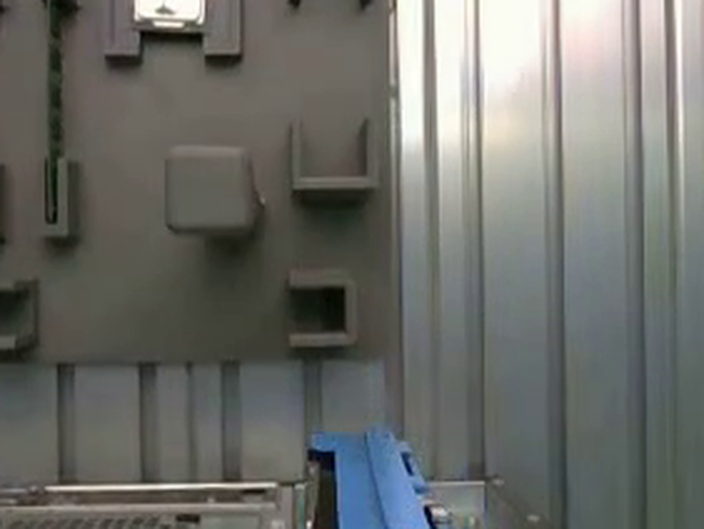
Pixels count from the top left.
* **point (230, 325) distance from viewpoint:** 470 millimeters
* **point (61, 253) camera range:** 464 millimeters
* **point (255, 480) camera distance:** 476 millimeters
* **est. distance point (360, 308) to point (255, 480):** 98 millimeters
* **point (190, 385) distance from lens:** 474 millimeters
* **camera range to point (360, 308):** 476 millimeters
